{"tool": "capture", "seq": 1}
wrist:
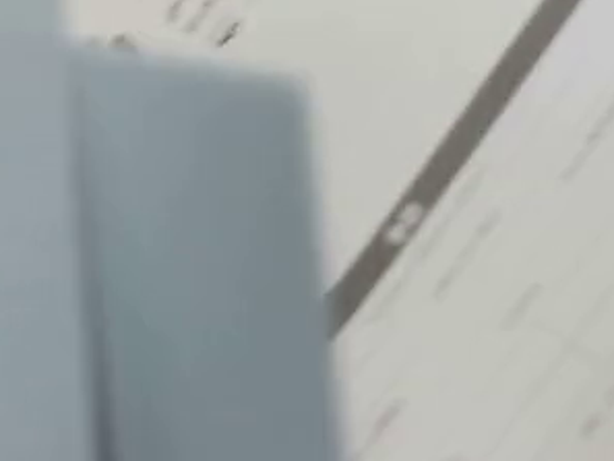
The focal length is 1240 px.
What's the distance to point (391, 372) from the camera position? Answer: Roughly 0.27 meters.
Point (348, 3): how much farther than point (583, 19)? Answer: Roughly 0.04 meters.
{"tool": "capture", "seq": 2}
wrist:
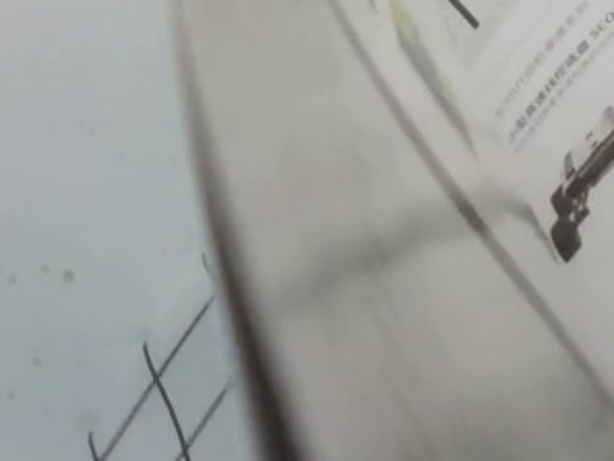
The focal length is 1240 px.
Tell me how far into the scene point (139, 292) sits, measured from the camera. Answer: Roughly 0.50 meters.
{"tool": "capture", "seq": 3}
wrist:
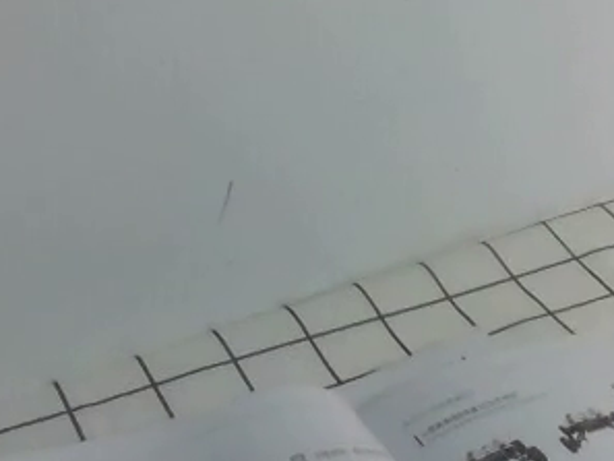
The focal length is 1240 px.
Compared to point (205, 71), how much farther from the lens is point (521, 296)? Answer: Roughly 0.13 meters.
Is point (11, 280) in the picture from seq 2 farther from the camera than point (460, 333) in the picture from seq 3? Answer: No.
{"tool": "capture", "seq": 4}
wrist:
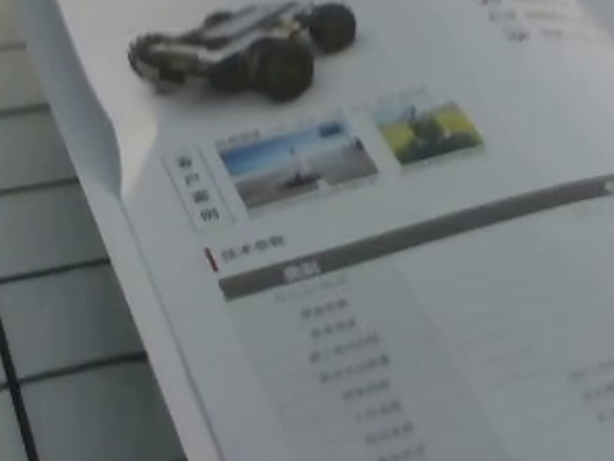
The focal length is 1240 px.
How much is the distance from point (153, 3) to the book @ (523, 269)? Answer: Roughly 0.16 meters.
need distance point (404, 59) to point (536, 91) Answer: Roughly 0.04 meters.
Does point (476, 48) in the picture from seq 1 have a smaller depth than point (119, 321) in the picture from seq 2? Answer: Yes.
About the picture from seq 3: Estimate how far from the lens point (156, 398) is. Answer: Roughly 0.68 meters.
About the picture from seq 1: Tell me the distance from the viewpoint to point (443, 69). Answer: Roughly 0.28 meters.
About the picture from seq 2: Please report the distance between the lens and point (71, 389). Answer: Roughly 0.52 meters.
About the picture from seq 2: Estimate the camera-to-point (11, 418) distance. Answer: Roughly 0.52 meters.
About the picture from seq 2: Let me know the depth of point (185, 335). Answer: Roughly 0.52 meters.
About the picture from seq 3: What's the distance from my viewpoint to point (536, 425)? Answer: Roughly 0.64 meters.
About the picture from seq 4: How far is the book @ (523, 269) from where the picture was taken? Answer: Roughly 0.34 meters.
